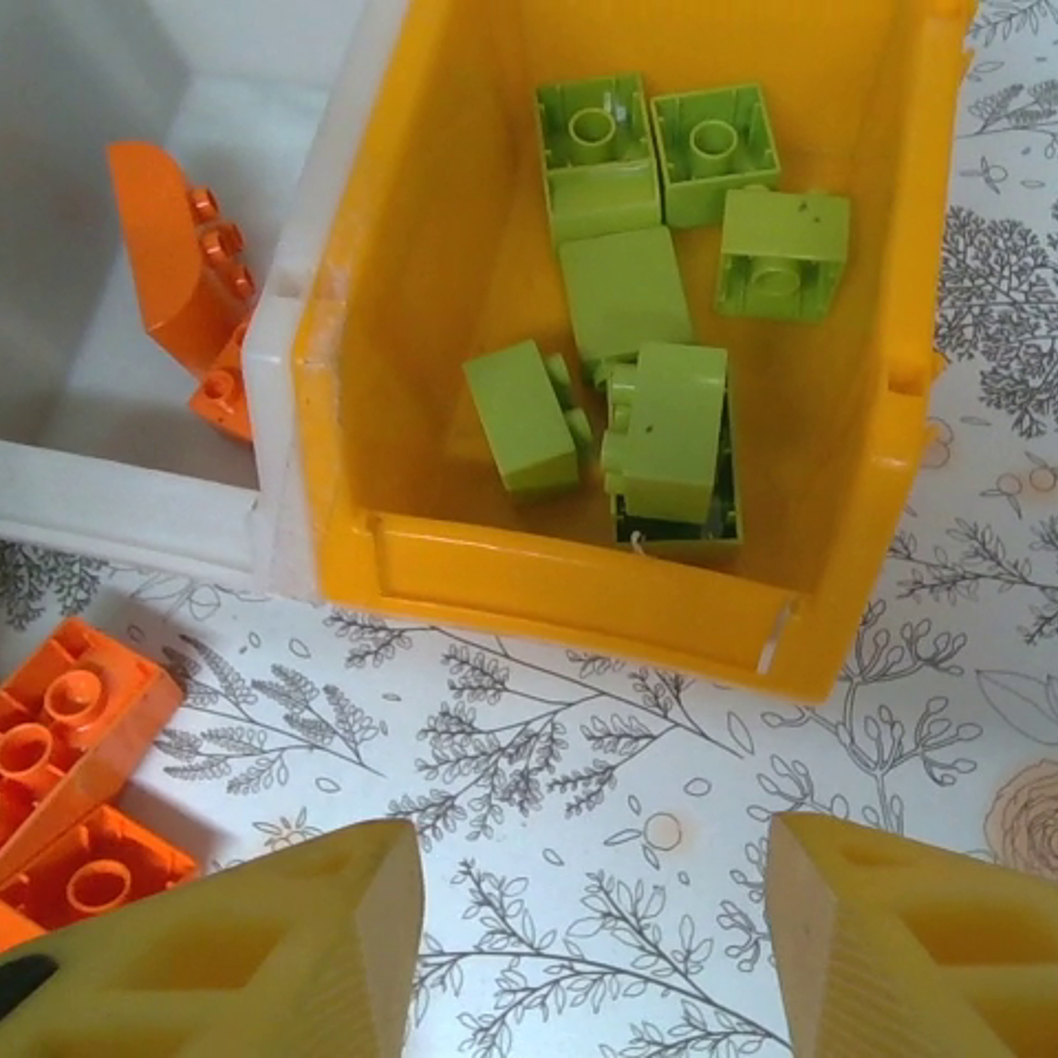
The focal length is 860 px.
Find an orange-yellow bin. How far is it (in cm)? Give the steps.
Location: (578, 578)
Edges: (286, 225), (940, 362)
Span in pixels = √((940 − 286)² + (362 − 225)²) = 668 px
Physical span ≈ 13.3 cm
Distance = focal length × physical span ÷ span in pixels = 860 × 13.3 ÷ 668 = 17.1 cm
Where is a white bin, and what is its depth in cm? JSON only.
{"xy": [71, 474], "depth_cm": 20.4}
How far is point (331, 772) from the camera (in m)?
0.22
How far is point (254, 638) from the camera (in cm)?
23.4
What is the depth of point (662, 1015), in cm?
20.1
